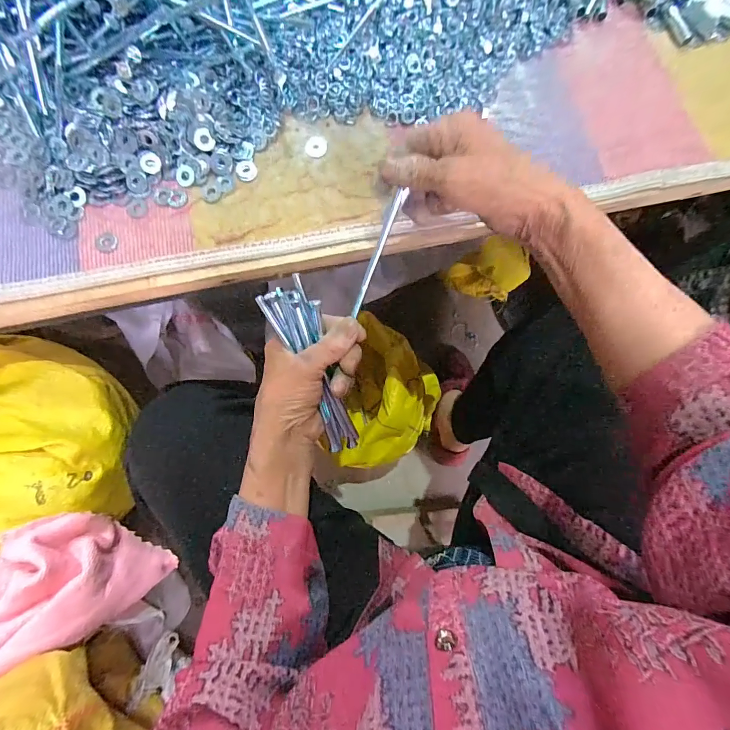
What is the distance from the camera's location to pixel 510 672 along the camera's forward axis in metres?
0.214

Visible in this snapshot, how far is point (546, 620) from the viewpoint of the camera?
24.5 centimetres

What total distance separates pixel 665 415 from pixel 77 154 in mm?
523

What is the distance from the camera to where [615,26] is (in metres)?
0.425

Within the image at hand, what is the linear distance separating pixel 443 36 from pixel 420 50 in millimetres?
26

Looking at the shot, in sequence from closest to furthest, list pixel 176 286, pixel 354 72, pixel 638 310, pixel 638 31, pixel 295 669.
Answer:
pixel 638 310 → pixel 295 669 → pixel 176 286 → pixel 354 72 → pixel 638 31

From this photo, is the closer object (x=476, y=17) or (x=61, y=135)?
(x=61, y=135)

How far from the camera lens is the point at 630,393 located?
0.896 feet

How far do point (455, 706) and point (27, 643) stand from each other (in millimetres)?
361

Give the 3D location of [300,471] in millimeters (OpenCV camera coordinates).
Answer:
(-55, 89, 319)

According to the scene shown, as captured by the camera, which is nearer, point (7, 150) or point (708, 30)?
point (7, 150)

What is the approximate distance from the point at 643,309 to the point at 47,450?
53.3 cm

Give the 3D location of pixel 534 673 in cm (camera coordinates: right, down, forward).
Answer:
(9.1, 16.7, 20.8)

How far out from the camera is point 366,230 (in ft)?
1.174

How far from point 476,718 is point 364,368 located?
0.622m

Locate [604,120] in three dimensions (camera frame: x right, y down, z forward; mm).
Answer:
(239, -245, 398)

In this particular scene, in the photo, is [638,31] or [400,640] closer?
[400,640]

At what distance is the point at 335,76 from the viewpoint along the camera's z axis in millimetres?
381

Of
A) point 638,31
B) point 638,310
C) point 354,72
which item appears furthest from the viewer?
point 638,31

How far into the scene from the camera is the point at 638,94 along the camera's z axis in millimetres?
406

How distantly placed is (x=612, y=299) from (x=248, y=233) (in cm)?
29.5

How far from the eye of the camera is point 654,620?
0.589ft

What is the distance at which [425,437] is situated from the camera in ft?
2.629
